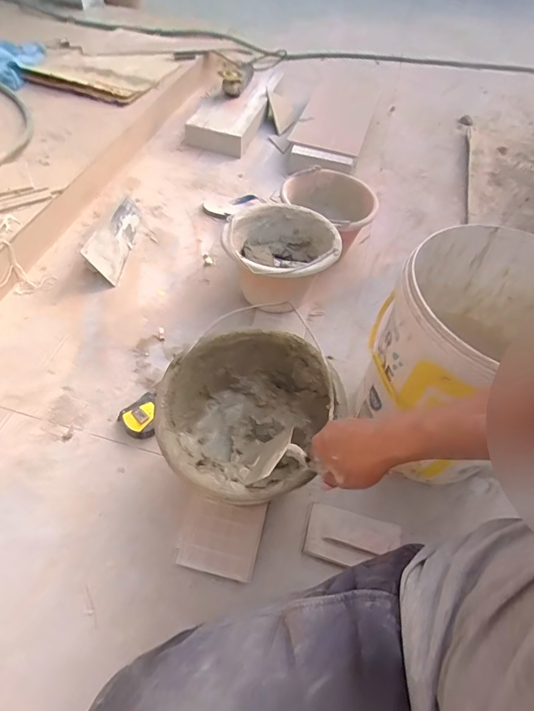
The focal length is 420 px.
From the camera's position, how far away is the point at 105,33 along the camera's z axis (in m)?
1.52

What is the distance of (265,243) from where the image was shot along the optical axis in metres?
0.94

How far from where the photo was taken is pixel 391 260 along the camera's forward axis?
3.670ft

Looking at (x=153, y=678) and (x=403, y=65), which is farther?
(x=403, y=65)

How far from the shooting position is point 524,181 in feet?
4.87

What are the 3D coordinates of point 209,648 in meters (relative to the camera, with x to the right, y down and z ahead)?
(-0.054, 0.272, 0.394)

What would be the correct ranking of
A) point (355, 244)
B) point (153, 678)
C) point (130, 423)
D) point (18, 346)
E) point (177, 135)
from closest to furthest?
point (153, 678)
point (130, 423)
point (18, 346)
point (355, 244)
point (177, 135)

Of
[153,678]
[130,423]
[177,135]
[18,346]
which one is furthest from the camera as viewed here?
[177,135]

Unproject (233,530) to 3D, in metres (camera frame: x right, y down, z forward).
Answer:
(-0.053, 0.277, 0.666)

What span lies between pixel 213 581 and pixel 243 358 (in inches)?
13.35

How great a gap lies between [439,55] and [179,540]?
8.237 ft

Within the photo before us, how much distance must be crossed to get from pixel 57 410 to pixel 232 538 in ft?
1.34

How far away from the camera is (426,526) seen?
67.9 centimetres

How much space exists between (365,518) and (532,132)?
1884 mm

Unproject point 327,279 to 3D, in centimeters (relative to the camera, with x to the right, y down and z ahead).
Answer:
(15.4, -19.5, 107.4)

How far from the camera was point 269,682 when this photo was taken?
0.35 metres

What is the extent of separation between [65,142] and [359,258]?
865 mm

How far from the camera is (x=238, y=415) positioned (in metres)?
0.73

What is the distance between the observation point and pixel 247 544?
0.65 m

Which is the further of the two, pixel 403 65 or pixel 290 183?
pixel 403 65

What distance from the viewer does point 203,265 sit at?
1.05m

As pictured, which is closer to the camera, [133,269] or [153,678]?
[153,678]

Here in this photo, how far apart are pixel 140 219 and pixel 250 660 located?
102.0 centimetres
